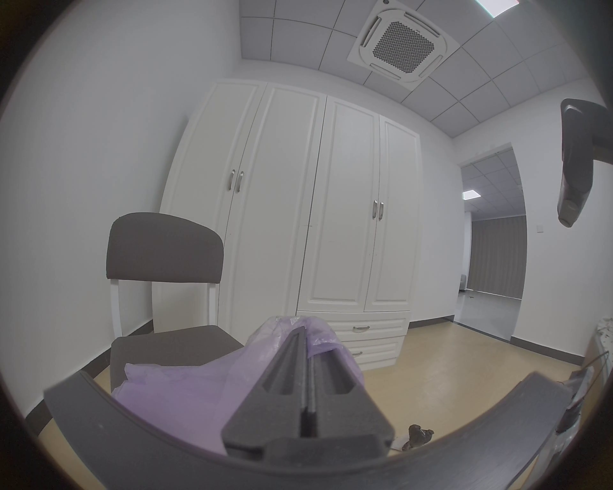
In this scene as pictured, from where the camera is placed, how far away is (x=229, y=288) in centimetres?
75.9

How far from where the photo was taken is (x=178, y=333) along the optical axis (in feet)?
1.311

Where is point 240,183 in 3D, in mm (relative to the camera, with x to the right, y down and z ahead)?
(-325, -308, 764)

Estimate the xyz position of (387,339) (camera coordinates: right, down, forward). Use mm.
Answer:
(538, 622, 937)

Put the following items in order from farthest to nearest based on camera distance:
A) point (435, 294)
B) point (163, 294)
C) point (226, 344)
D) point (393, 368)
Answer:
point (435, 294) > point (393, 368) > point (163, 294) > point (226, 344)

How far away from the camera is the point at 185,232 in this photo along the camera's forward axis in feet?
1.520

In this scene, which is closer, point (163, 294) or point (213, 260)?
point (213, 260)

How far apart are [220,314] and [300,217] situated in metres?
0.645

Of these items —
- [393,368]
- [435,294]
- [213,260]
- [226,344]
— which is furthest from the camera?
[435,294]

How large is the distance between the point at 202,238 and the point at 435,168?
262.4 cm

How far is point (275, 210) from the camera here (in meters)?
0.802

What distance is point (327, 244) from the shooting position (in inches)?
33.69

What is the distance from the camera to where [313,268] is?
842mm

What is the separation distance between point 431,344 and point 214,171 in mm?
2244

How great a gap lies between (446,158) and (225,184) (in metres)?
2.855

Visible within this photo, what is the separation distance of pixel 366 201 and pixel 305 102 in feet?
2.394

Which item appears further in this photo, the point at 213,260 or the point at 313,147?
the point at 313,147

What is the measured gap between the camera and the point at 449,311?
180.2 centimetres

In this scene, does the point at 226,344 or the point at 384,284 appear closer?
the point at 226,344

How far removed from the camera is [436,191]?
1.720 m

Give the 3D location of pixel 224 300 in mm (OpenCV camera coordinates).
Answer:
(-407, 273, 752)

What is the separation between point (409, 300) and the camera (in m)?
0.975

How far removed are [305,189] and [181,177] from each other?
26.24 inches
